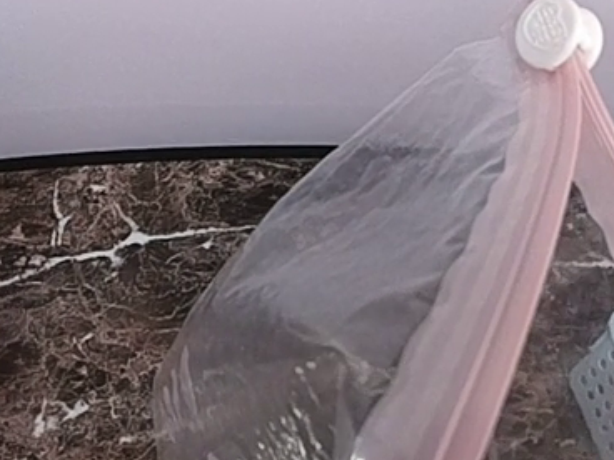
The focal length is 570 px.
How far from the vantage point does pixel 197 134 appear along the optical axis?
0.537 metres

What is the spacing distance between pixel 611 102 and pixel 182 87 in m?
0.459

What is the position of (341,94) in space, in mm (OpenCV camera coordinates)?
(30, -127, 527)

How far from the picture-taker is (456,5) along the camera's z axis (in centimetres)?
46.2

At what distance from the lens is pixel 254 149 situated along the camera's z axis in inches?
20.94

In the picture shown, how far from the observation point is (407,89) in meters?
0.528

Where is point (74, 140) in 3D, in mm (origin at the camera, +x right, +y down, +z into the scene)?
(-220, -88, 510)

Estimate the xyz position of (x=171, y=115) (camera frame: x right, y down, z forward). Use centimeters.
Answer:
(-12.5, -10.6, 51.2)

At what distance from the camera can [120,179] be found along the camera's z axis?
19.21 inches

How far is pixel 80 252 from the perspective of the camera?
17.17 inches

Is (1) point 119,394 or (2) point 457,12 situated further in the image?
(2) point 457,12

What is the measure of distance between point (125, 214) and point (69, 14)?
0.564ft

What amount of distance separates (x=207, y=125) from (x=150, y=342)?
8.73 inches

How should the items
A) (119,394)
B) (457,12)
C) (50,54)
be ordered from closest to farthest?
(119,394), (50,54), (457,12)

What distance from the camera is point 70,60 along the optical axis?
1.456ft

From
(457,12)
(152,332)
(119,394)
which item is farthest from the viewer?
(457,12)

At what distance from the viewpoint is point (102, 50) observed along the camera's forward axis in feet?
1.455

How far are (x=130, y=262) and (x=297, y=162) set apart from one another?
18.1 cm

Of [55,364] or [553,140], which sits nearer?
[553,140]

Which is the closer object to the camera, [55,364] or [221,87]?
[55,364]

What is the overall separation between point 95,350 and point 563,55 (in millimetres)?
371

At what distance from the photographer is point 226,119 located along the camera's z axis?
0.529m

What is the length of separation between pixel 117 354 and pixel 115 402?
0.120 feet
